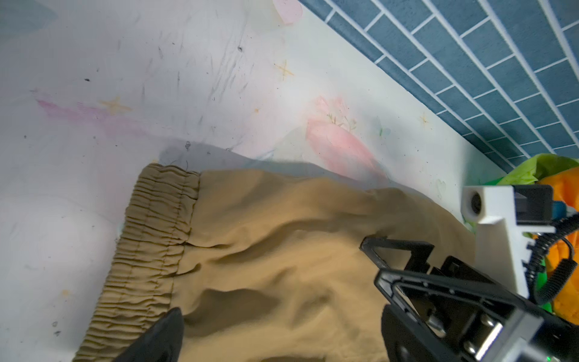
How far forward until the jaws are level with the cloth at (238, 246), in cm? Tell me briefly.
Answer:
9.3cm along the approach axis.
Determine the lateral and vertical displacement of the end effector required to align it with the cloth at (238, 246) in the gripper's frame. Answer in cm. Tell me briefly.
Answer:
Move the gripper 4.1cm to the left and 4.1cm down.
